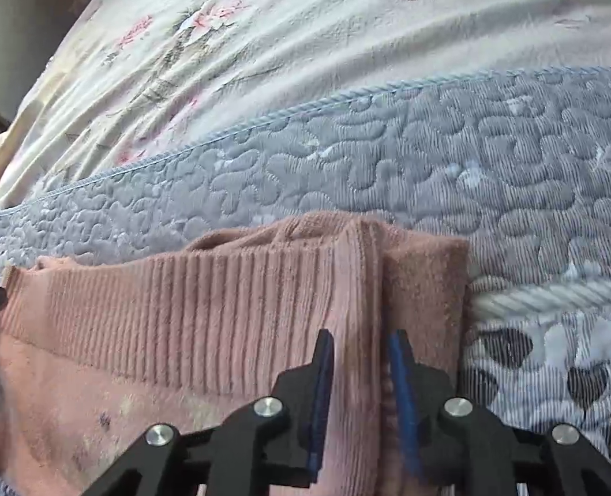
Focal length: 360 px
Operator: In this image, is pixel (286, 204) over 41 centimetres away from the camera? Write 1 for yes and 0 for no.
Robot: 0
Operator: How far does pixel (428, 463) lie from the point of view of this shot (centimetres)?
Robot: Approximately 6.4 centimetres.
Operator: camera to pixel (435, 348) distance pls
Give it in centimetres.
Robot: Its depth is about 13.4 centimetres.
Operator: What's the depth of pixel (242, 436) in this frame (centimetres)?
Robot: Pixel (242, 436) sits about 7.2 centimetres away.
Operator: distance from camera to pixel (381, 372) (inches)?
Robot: Roughly 5.3 inches.
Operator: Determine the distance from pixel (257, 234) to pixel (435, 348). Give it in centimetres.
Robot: It comes to 12.1 centimetres.
